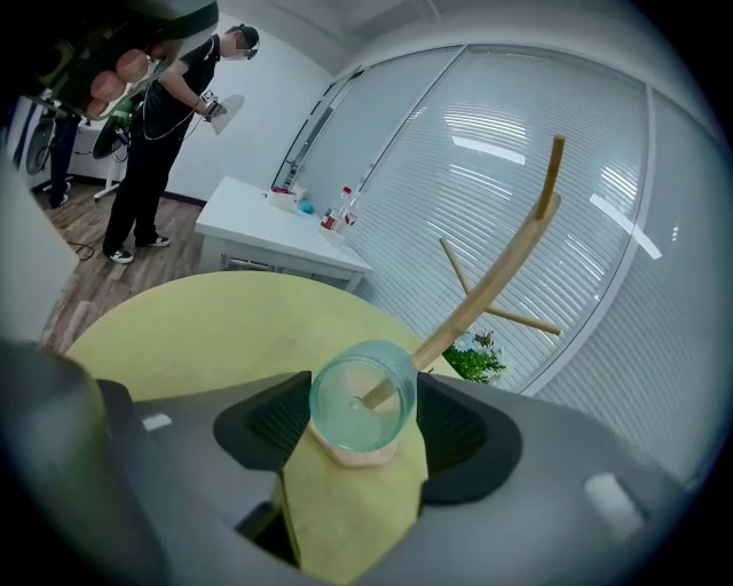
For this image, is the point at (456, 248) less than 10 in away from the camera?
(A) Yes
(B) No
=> B
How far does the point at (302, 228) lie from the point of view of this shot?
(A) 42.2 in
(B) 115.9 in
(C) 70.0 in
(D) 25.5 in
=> D
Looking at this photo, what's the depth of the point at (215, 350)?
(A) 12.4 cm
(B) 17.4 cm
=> B
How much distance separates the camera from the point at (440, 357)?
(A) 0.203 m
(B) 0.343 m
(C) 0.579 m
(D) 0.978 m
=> B
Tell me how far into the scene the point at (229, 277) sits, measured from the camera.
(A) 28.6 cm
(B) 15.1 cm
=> A
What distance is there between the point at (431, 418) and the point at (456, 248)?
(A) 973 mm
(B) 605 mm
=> B
